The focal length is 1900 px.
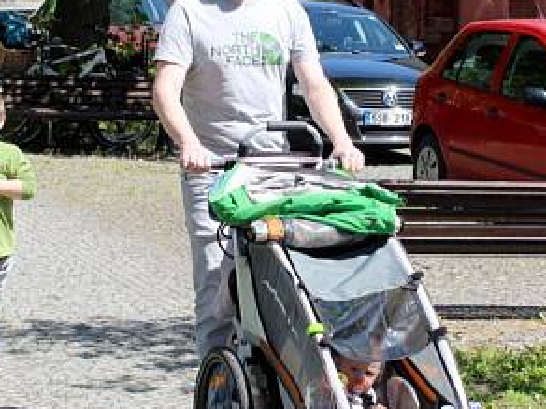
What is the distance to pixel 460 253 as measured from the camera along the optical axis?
10388mm

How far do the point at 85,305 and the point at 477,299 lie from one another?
2431 mm

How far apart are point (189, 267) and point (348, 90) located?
7946 mm

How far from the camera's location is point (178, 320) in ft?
35.1

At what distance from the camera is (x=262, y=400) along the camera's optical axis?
655 centimetres

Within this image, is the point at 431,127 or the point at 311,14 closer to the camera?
the point at 431,127

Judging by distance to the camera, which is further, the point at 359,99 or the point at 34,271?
the point at 359,99

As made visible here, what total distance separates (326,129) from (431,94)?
8.96m

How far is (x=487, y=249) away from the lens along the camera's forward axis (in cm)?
1049

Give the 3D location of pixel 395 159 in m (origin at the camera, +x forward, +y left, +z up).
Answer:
(21.00, -1.35, 0.50)

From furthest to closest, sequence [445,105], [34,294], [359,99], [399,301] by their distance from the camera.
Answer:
[359,99]
[445,105]
[34,294]
[399,301]

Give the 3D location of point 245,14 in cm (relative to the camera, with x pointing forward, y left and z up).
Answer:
(716, 10, 72)

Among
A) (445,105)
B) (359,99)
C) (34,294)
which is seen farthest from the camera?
(359,99)

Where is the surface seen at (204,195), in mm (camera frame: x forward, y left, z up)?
(7126, 257, 35)

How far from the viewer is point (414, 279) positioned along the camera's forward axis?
6402 mm

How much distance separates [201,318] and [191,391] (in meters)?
1.64

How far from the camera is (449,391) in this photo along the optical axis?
625 centimetres

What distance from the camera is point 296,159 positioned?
269 inches

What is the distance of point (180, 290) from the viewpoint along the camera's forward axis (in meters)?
11.8

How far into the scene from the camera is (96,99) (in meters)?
20.1

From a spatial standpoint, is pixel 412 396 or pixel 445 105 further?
pixel 445 105

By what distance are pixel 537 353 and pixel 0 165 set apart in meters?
2.79

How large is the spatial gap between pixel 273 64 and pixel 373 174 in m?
12.2
